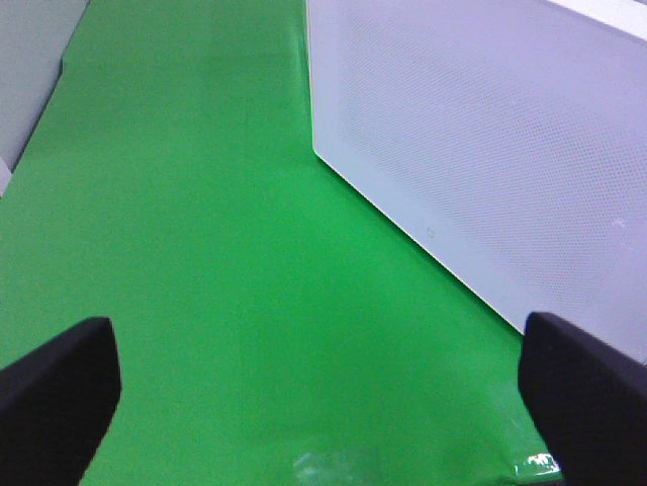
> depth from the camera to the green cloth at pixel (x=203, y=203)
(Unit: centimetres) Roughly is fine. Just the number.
53
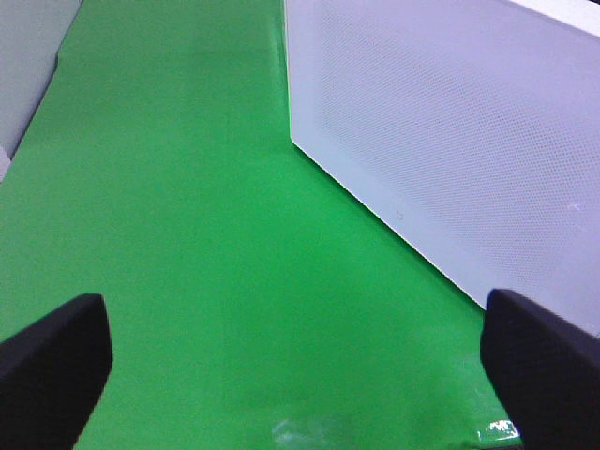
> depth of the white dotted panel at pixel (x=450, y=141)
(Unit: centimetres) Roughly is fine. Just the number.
34
